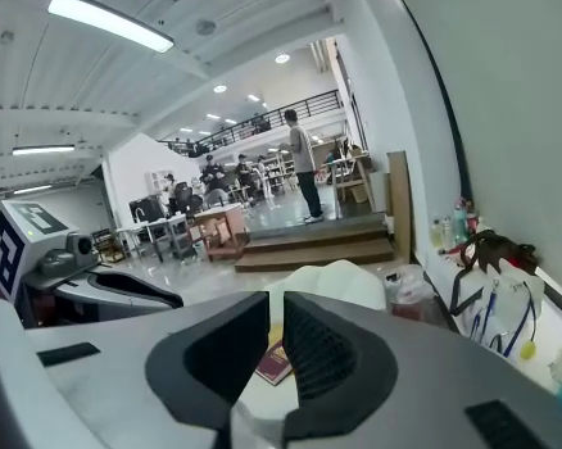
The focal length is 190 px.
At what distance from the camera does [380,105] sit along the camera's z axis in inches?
58.65

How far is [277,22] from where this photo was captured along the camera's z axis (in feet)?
5.238

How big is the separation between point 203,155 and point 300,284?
4020mm

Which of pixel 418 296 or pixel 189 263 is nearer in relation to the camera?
pixel 418 296

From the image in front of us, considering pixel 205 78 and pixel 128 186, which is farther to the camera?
pixel 128 186

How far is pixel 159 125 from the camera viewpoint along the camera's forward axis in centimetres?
382.8

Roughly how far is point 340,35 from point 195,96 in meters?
2.400

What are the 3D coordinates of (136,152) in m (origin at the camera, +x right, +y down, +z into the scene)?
(-3.617, -1.726, 3.968)

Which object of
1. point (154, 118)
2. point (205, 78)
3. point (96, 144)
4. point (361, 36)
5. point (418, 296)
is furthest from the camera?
point (96, 144)

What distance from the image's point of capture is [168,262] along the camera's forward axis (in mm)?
3293

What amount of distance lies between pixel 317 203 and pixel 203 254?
6.667 feet

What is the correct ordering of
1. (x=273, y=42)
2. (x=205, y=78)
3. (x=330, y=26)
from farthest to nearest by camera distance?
(x=205, y=78), (x=273, y=42), (x=330, y=26)

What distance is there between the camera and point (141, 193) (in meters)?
4.224

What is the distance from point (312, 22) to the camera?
159.3 cm

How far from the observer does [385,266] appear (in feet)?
5.497

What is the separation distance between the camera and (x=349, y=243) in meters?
2.116

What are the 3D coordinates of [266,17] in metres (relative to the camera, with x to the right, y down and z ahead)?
(-0.152, -2.305, 1.476)

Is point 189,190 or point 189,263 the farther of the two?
point 189,190

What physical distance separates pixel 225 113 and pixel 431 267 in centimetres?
450.8

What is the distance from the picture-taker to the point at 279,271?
7.127 ft

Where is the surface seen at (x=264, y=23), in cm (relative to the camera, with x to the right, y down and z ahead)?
(-17.5, -232.9, 158.2)

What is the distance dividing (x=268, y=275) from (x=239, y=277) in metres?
0.363

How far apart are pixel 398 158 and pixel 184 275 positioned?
2940mm
